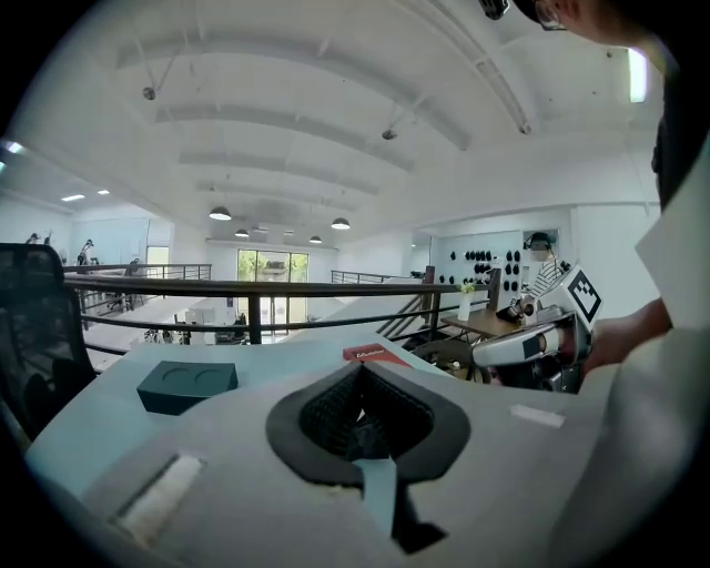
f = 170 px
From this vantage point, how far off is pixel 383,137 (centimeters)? The camera is 188 centimeters from pixel 383,137.
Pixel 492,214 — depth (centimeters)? I'd estimate 229 centimeters.
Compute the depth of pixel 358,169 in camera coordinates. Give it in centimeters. It's 387 centimeters away.
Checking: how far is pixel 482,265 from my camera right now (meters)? The camera is 3.93 meters from pixel 482,265.
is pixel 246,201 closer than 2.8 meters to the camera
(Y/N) N
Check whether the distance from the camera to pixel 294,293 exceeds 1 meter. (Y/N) N
